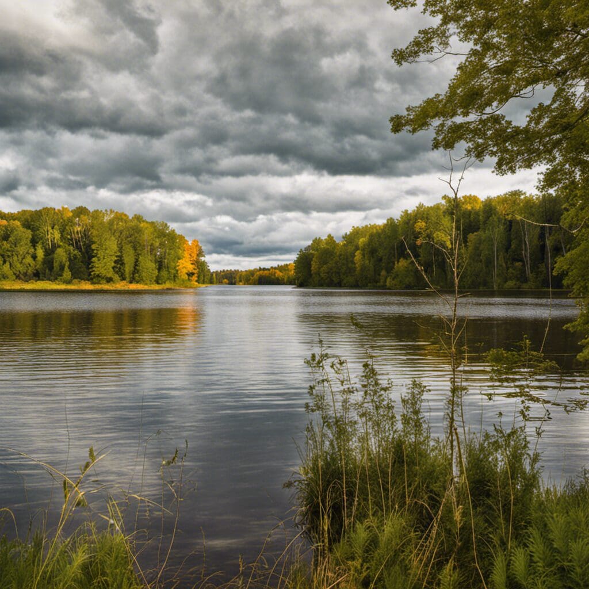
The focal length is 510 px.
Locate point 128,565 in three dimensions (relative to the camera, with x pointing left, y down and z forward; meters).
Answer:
(1.56, 2.54, 4.77)

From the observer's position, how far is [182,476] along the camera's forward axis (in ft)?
28.0

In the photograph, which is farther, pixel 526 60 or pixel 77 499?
pixel 526 60

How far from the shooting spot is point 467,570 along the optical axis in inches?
199

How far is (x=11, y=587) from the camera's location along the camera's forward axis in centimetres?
398

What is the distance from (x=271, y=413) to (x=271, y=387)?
344 cm

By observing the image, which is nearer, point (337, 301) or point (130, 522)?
point (130, 522)

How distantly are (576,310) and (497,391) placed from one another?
42.8 m

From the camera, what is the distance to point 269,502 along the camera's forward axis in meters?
7.52

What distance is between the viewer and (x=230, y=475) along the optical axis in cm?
864

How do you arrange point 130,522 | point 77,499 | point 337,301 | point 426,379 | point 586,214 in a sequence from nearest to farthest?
point 77,499
point 130,522
point 586,214
point 426,379
point 337,301

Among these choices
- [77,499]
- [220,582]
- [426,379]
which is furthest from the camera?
[426,379]

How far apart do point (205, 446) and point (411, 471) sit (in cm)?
493

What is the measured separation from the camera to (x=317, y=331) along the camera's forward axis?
3278cm

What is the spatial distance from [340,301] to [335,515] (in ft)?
229

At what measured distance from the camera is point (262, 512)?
7.19m

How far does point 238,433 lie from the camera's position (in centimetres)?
1116

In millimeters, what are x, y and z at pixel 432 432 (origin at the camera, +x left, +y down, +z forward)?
(-2890, 2890, 10664)

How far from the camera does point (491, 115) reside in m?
11.3

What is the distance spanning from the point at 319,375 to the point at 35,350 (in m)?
13.8

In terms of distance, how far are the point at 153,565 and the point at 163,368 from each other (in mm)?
14253

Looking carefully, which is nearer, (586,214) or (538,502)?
(538,502)

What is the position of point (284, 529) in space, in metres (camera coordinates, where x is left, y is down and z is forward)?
(0.13, 3.10, 6.70)
